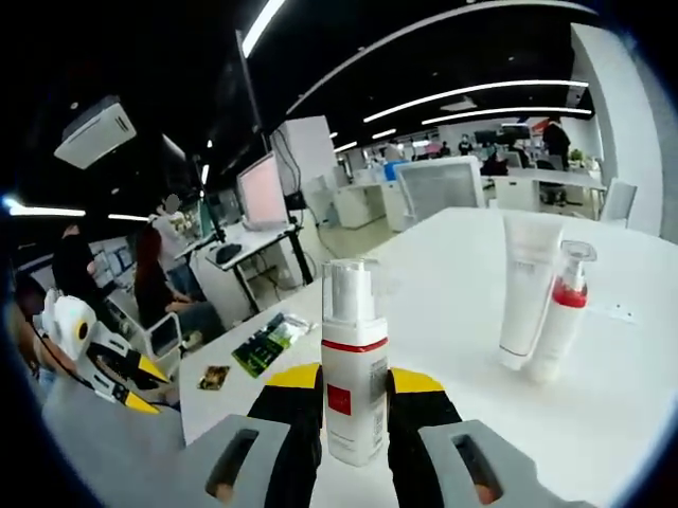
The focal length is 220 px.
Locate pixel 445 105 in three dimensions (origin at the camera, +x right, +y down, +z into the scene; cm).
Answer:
(238.9, -418.1, 434.7)

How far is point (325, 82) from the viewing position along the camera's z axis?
2742mm

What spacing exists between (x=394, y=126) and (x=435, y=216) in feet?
17.339

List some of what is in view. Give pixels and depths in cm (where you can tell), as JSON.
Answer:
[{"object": "white tube", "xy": [527, 286], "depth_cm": 16.2}, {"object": "red collar", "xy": [570, 295]}, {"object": "white foam bottle", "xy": [354, 343], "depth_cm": 9.4}, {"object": "leaflet", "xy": [266, 341], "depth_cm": 38.5}, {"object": "white table", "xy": [625, 403]}]

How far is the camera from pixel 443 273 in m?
0.460

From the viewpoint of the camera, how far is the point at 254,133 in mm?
438

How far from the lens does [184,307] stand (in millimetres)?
1195

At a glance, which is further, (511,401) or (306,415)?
(511,401)

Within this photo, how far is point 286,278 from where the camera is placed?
6.830ft

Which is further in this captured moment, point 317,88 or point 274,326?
point 317,88

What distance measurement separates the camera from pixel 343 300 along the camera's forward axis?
98mm

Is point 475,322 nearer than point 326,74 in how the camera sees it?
Yes

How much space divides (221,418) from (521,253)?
0.421m

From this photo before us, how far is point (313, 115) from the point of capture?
13.601 ft

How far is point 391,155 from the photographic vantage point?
4.616 metres

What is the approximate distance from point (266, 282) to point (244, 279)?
1.013 meters

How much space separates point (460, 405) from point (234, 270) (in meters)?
1.553

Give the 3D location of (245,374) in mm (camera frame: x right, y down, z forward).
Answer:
(-182, 182, 314)
